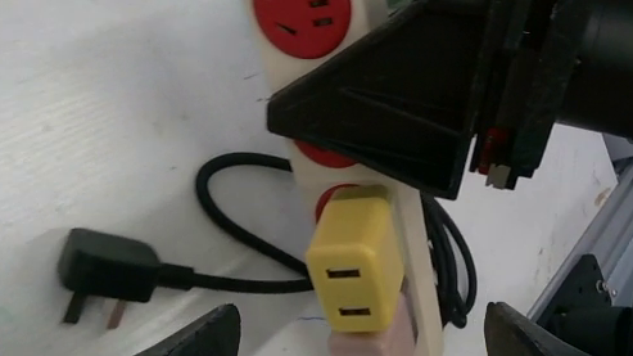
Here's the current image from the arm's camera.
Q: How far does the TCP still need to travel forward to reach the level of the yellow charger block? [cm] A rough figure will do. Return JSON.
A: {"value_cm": 3}
